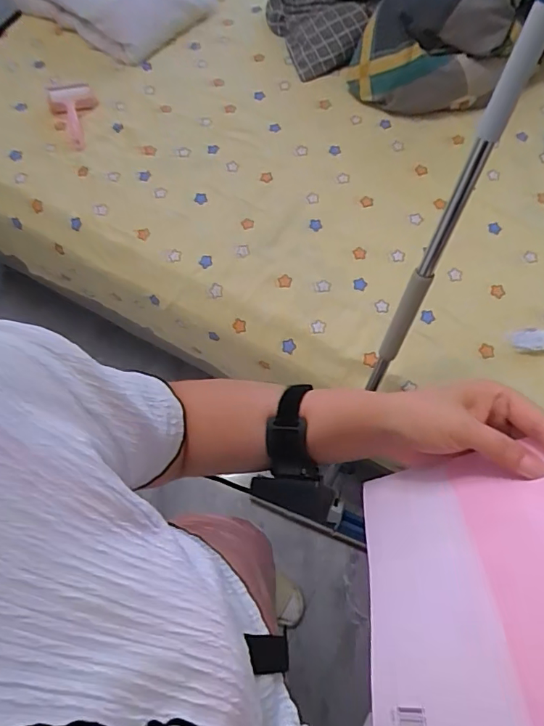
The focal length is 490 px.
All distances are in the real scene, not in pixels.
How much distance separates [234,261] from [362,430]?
73.3 centimetres

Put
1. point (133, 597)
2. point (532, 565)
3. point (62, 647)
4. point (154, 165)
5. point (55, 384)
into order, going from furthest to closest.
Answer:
point (154, 165) → point (532, 565) → point (55, 384) → point (133, 597) → point (62, 647)

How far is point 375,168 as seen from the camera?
1.16 m

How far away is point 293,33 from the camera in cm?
117.8

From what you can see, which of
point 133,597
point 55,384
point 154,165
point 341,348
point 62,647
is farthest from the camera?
point 154,165

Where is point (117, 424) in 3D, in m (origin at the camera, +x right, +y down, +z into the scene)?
(-0.101, 0.040, 0.321)

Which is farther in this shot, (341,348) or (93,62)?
(93,62)

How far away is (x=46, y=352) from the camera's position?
0.29 meters

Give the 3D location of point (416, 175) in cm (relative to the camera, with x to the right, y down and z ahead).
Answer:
(33.7, -43.7, 114.6)

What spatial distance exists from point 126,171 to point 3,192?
0.30 metres

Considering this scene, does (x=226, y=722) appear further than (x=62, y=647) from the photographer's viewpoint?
Yes

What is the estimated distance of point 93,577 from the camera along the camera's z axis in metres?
0.23

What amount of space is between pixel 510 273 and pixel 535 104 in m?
0.50

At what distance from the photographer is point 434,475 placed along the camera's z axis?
0.39 meters

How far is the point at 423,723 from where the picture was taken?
0.32 m

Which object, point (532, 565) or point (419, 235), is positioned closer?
point (532, 565)

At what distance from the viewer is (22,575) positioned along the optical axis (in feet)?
0.68

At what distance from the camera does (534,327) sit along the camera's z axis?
1026 millimetres

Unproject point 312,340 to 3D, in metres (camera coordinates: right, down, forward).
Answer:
(0.085, -0.046, 1.018)

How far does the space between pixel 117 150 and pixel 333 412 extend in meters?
1.00

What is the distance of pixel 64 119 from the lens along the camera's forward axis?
1.17 metres

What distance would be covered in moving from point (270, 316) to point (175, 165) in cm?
44.7

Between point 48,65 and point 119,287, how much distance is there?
2.012 feet
